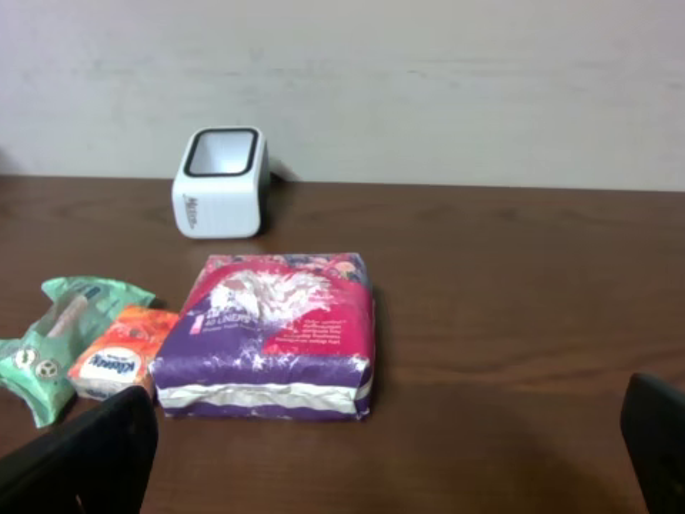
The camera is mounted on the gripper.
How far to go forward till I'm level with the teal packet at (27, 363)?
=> About 16.1 cm along the axis.
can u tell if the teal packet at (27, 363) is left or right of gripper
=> Pretty sure it's left.
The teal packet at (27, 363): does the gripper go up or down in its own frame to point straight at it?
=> Shift down.
